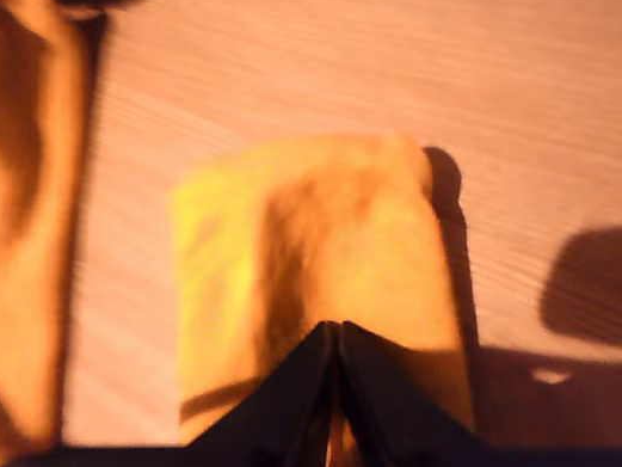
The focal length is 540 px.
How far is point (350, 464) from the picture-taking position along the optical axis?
4.36 inches

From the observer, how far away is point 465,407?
0.368ft

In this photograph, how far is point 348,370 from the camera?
0.106m

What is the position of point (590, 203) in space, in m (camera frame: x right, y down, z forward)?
(0.066, -0.007, 0.125)

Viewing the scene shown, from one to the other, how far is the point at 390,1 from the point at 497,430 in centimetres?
11.8

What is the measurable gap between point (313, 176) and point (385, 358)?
49 millimetres

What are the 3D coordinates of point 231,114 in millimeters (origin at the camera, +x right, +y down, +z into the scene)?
(-24, -36, 165)

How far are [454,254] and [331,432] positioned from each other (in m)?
0.051

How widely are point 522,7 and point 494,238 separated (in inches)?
2.50

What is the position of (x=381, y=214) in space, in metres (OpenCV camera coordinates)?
(0.017, -0.005, 0.130)

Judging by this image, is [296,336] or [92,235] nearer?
[296,336]

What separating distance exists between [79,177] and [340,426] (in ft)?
0.384

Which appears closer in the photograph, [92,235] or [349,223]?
[349,223]

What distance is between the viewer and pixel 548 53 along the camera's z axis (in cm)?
13.7

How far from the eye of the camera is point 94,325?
0.535 ft

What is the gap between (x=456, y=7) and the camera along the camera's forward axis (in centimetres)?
14.9

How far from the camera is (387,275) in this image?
0.126 meters

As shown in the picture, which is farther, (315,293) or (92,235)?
(92,235)

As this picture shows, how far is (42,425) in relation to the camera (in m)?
0.155

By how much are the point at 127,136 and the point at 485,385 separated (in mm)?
130

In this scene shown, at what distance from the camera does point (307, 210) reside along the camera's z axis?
0.135 meters
